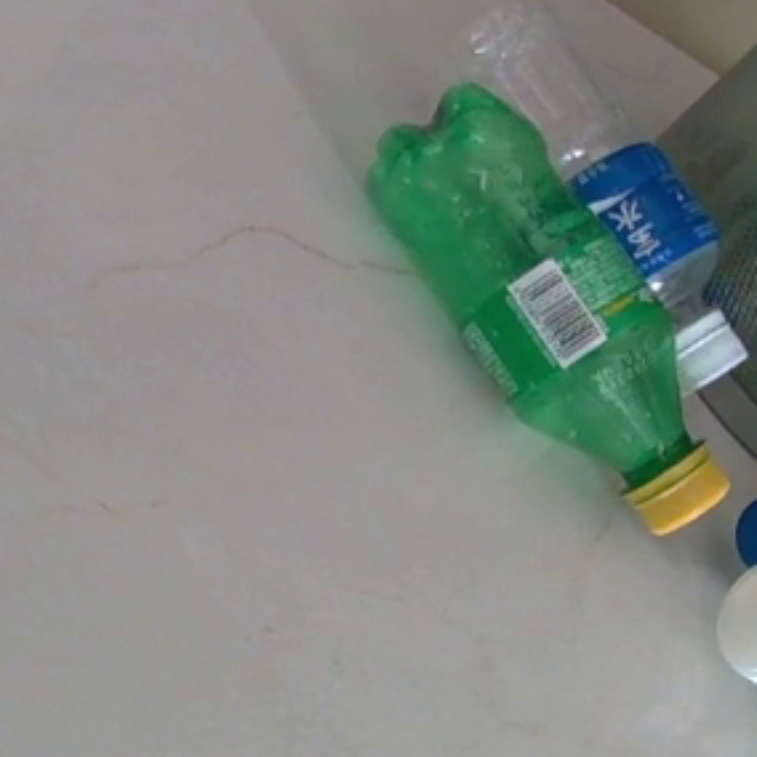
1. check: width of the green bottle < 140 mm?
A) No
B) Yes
B)
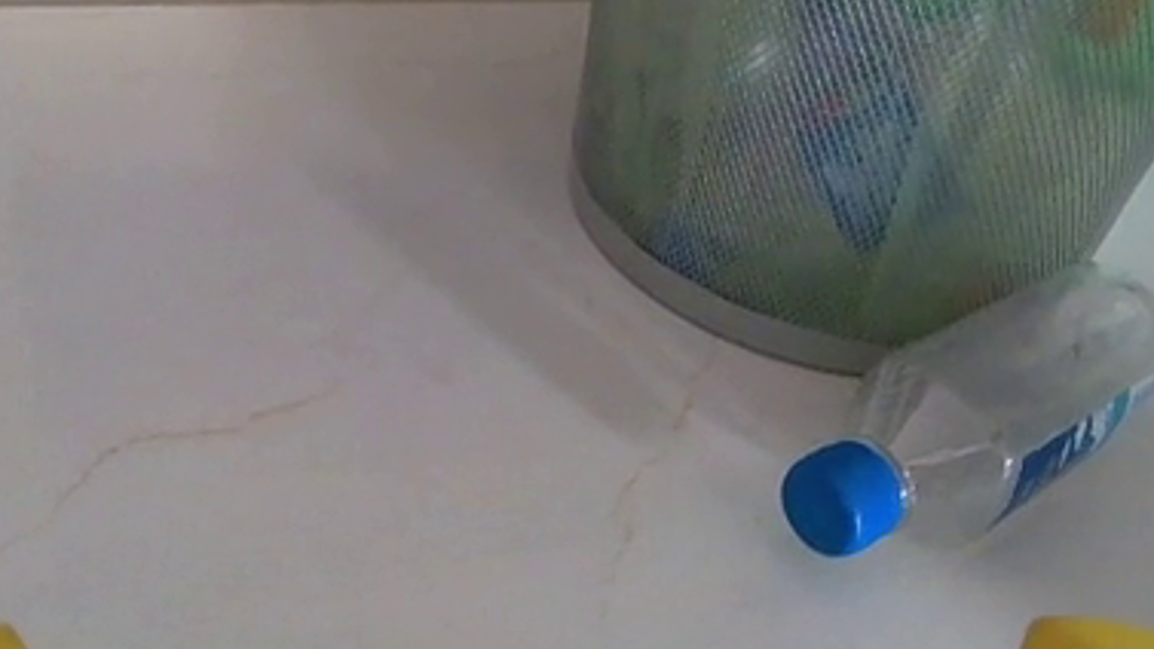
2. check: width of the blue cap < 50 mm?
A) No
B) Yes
B)
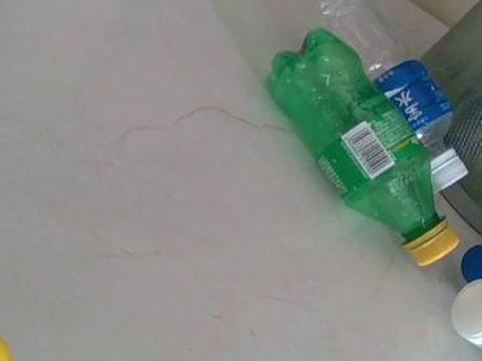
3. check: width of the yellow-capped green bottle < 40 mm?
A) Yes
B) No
B)
